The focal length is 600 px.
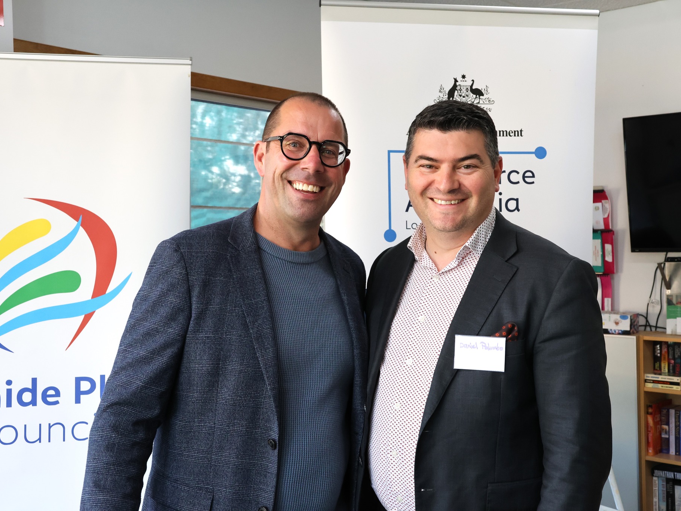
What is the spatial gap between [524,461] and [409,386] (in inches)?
12.9

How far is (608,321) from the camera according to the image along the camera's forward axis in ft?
14.6

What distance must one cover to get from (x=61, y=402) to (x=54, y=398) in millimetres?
29

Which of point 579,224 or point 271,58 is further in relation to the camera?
point 271,58

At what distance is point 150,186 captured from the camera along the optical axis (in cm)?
262

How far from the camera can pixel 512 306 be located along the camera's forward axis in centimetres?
147

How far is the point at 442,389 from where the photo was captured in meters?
1.46

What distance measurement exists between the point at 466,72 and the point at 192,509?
6.69ft

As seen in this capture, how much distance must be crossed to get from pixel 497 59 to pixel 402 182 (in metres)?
0.69

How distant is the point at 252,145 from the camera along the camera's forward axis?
4438 millimetres

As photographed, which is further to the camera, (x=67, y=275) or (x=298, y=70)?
(x=298, y=70)

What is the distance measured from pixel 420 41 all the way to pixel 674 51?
2896mm

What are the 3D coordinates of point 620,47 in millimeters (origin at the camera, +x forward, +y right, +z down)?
(4665, 2194, -1627)

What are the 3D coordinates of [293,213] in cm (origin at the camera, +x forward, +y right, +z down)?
(165, -13, -12)

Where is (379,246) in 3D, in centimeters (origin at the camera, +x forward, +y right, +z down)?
(259, 17, -4)

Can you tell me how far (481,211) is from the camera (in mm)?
1625

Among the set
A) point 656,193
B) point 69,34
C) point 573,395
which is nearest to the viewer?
point 573,395

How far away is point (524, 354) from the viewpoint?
1.44 metres

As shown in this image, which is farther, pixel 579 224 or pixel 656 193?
pixel 656 193

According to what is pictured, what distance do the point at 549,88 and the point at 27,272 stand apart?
233 cm

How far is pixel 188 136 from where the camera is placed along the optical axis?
2.72m

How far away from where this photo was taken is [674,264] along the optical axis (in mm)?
4382

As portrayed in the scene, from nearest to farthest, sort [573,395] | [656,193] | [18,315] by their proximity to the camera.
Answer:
[573,395], [18,315], [656,193]
